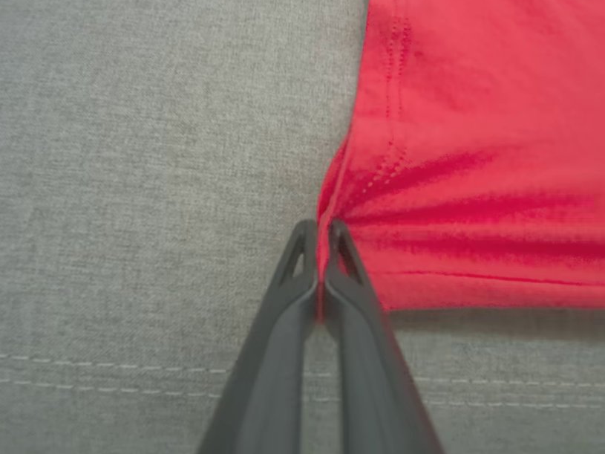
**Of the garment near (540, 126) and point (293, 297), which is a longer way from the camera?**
the garment near (540, 126)

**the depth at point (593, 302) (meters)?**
0.127 meters

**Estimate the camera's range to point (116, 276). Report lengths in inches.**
4.5 inches

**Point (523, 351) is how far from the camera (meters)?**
0.120 meters

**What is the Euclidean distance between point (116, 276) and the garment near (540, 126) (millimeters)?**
177 millimeters

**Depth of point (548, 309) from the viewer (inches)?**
5.0 inches

